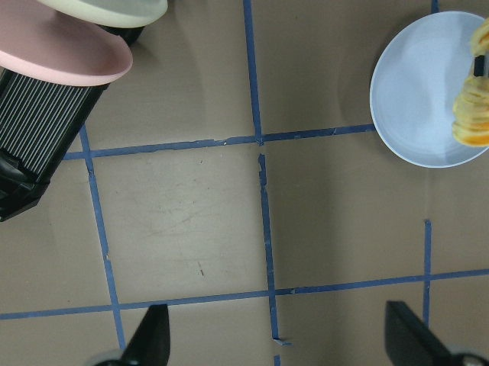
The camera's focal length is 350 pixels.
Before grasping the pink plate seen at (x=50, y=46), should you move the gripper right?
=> no
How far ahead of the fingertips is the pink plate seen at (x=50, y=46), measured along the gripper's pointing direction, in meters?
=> approximately 0.21 meters
